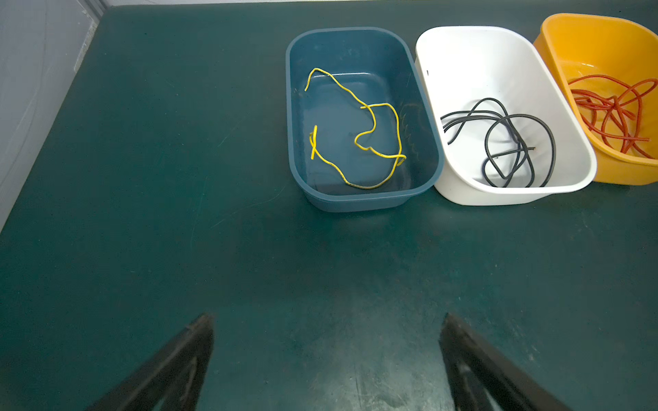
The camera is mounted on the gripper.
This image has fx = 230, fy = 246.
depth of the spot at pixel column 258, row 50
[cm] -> 40.3
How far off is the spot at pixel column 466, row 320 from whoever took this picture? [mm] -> 244
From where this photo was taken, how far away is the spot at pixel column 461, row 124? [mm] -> 335
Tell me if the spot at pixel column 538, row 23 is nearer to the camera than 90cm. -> Yes.
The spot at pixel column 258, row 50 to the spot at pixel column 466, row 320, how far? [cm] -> 47.6
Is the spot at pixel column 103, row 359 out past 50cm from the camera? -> No.
